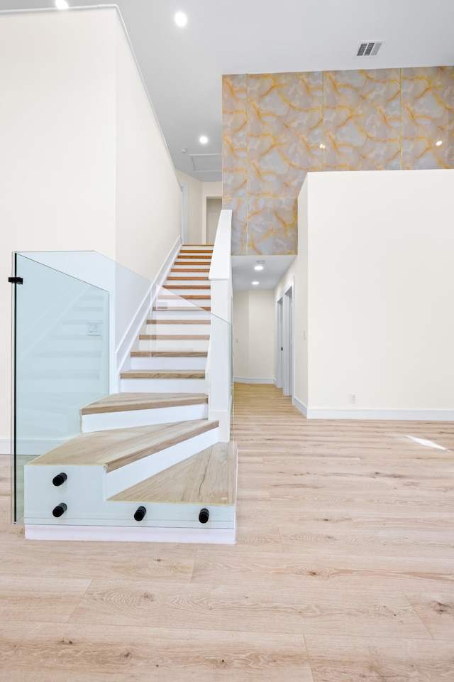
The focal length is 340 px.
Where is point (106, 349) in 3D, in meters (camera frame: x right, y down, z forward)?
(-0.85, 0.06, 2.42)

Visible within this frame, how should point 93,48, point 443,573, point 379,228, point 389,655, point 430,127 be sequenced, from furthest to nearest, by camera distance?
point 430,127
point 379,228
point 93,48
point 443,573
point 389,655

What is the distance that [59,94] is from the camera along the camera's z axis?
2922 mm

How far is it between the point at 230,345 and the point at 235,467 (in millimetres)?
963

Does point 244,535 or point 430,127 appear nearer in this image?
point 244,535

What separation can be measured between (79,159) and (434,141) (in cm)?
510

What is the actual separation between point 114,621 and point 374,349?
12.5ft

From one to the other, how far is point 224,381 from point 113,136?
2271 millimetres

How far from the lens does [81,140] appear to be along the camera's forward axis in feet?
9.55

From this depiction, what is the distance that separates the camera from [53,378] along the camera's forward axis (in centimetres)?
184

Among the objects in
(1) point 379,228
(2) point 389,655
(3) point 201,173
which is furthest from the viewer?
(3) point 201,173

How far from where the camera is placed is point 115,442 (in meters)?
1.94

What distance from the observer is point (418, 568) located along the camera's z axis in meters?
1.43

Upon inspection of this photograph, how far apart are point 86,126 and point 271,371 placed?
6.10 metres

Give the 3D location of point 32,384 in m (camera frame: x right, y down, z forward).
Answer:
(-0.95, 0.21, 1.69)

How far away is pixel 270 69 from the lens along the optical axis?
5.14 meters

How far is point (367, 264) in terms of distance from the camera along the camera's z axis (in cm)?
421

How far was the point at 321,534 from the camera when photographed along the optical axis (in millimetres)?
1673

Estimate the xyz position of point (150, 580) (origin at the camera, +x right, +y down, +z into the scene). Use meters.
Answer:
(-0.30, 0.93, 1.34)

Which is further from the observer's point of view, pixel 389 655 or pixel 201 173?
pixel 201 173

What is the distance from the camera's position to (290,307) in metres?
5.86

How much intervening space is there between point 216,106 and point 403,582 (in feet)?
22.5

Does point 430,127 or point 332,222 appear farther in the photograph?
point 430,127
